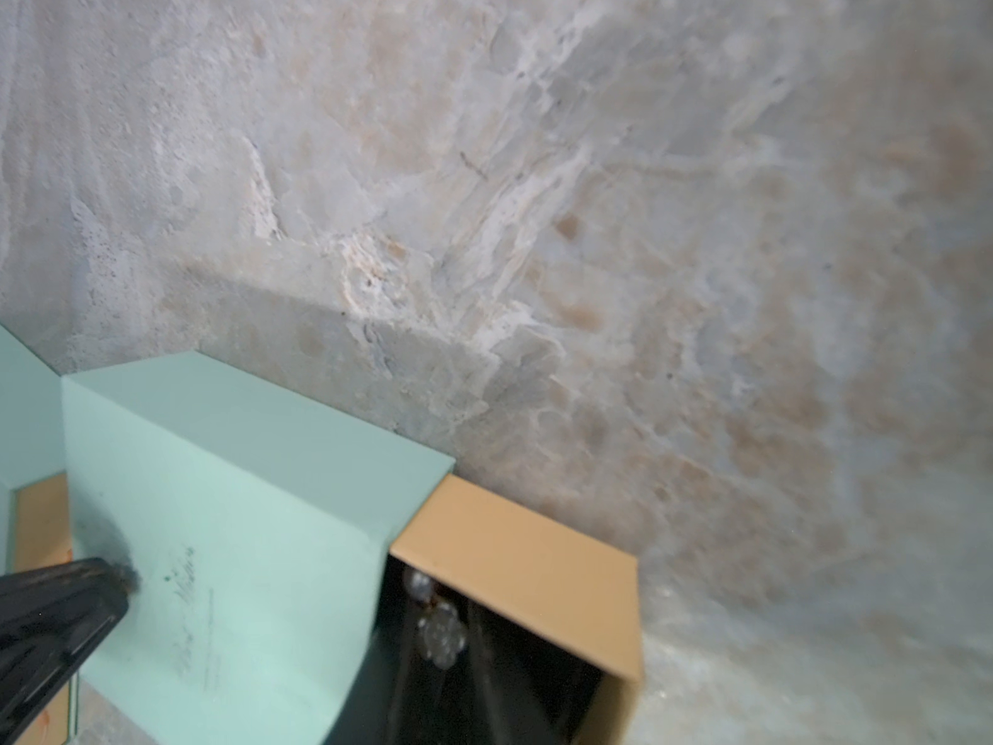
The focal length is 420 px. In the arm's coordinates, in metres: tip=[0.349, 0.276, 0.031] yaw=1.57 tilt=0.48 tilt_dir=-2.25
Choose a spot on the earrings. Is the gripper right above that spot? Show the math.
Earrings: at (440, 632)
Where the gripper would land: (449, 609)
Offset right in the image ≈ 0.001 m
Offset up in the image ≈ 0.000 m
Image right, in the arm's axes = (cos(yaw), sin(yaw)) = (cos(1.57), sin(1.57)) = (0.001, 1.000)
Image up, in the arm's axes = (-sin(yaw), cos(yaw)) = (-1.000, 0.001)
Move = offset right · image right + offset up · image up = 0.001 · (0.001, 1.000) + 0.000 · (-1.000, 0.001) = (0.000, 0.001) m
New position = tip + move = (0.349, 0.276) + (0.000, 0.001) = (0.349, 0.277) m
Distance to move = √(0.000² + 0.001²) = 0.001 m
Lined up (within 0.02 m)? 0.001 < 0.02, so yes
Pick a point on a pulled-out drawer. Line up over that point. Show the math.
Pulled-out drawer: at (521, 551)
Where the gripper would land: (449, 609)
Offset right in the image ≈ 0.016 m
Offset up in the image ≈ 0.019 m
Image right, in the arm's axes = (cos(yaw), sin(yaw)) = (cos(1.57), sin(1.57)) = (0.001, 1.000)
Image up, in the arm's axes = (-sin(yaw), cos(yaw)) = (-1.000, 0.001)
Move = offset right · image right + offset up · image up = 0.016 · (0.001, 1.000) + 0.019 · (-1.000, 0.001) = (-0.019, 0.016) m
New position = tip + move = (0.349, 0.276) + (-0.019, 0.016) = (0.330, 0.292) m
Distance to move = √((-0.019)² + 0.016²) = 0.025 m
Lined up before moving (within 0.02 m)? 0.025 ≥ 0.02, so no
